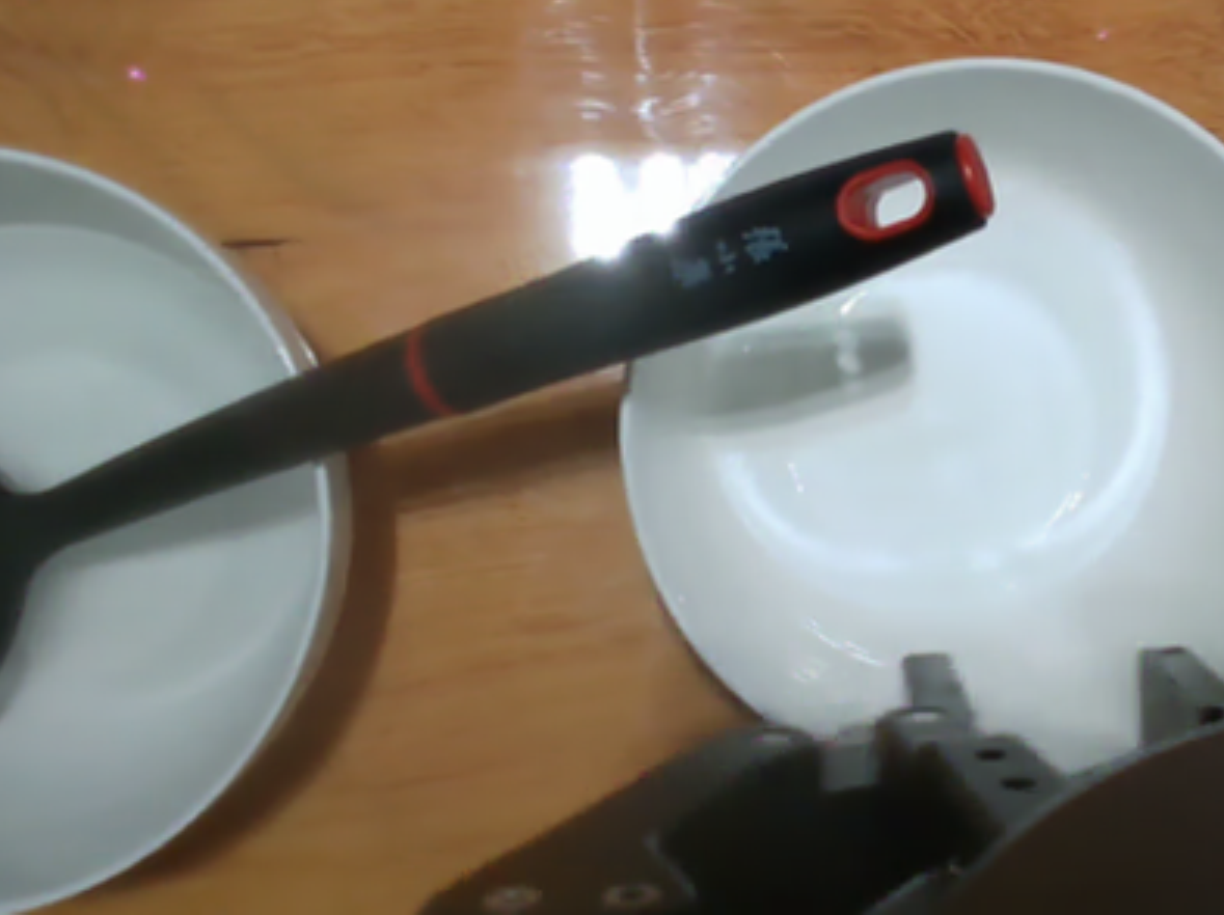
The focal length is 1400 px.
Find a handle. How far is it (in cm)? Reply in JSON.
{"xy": [783, 244], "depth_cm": 27.7}
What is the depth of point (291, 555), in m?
0.379
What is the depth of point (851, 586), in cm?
41.4
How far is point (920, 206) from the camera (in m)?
0.270
